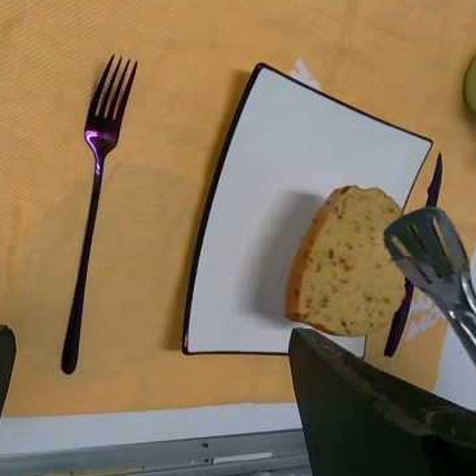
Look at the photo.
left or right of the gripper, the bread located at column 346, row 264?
right

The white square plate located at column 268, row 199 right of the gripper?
yes

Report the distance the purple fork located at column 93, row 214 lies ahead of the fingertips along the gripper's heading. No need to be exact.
7 in

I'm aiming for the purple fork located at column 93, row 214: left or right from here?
left

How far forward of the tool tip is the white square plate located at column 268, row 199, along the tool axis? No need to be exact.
9 in

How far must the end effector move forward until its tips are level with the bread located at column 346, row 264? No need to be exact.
7 in

